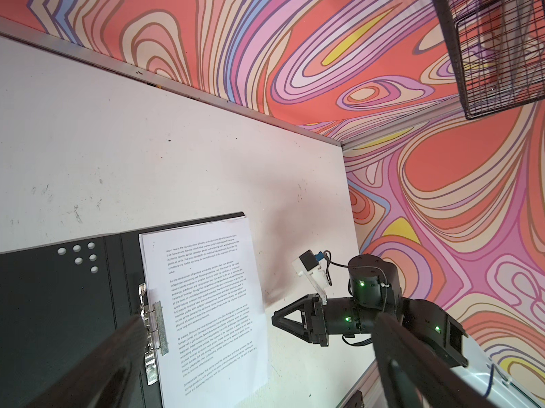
(1) Given pixel column 444, row 86 and pixel column 471, row 363, return the one farther from the camera. Tell me briefly.
Solution: Pixel column 444, row 86, by depth.
(2) Which one is more in the foreground, pixel column 170, row 394 or pixel column 523, row 149? Answer in a sentence.
Solution: It looks like pixel column 170, row 394 is nearer.
(3) What is the distance between the camera and pixel column 309, row 142? Tell me briefly.
Solution: 72.3 cm, roughly.
(4) From where this photo was taken, how far away is pixel column 327, row 376? Tell me briefly.
Solution: Estimated at 60.5 cm.
(5) What depth does the camera see pixel column 332, row 234 at? Tell me briefly.
Solution: Estimated at 73.5 cm.
(6) Judging from the image, how far is pixel column 471, row 363 from pixel column 309, row 142? Tell me briefly.
Solution: approx 56.5 cm
(7) Please give distance of pixel column 523, row 149 from pixel column 332, row 234. Tell me briefly.
Solution: approx 51.1 cm
